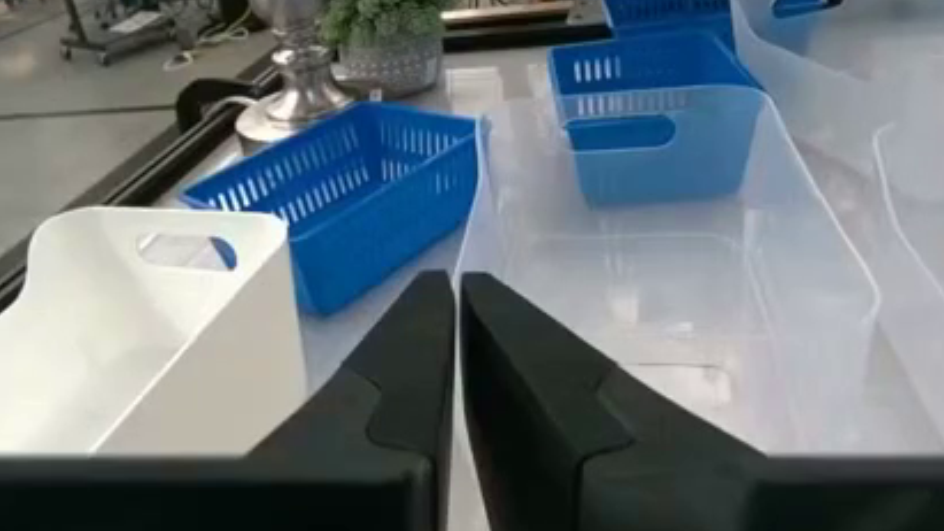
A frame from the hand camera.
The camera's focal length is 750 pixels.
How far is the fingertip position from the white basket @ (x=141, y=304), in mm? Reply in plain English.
Estimated at 326mm.
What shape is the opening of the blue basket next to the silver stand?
Roughly rectangular
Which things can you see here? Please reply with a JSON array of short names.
["black gripper", "blue baskets", "white bin", "clear plastic bins", "silver stand", "potted green plant", "table"]
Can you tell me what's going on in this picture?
A closed black gripper points toward a table holding blue, white and clear plastic bins, with a silver stand and a potted plant behind them.
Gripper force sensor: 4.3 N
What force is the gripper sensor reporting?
4.3 N
